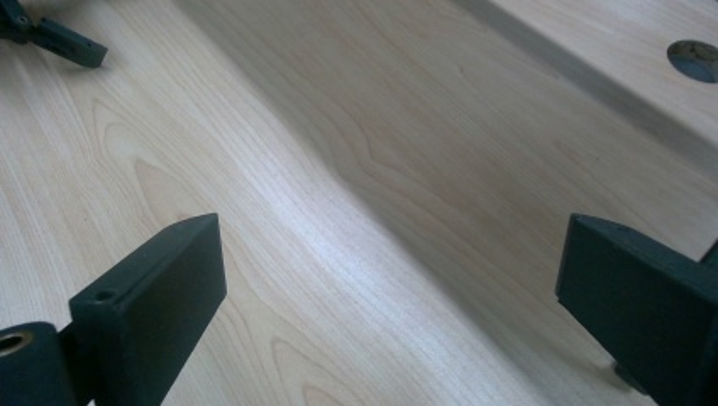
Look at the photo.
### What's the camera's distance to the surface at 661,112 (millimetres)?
269 mm

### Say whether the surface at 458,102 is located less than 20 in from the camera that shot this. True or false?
True

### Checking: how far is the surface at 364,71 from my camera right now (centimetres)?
28.7 cm

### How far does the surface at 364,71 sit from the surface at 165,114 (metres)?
0.151 m

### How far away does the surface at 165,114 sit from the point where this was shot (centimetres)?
26.4 cm

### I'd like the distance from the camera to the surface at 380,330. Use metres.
0.200 m

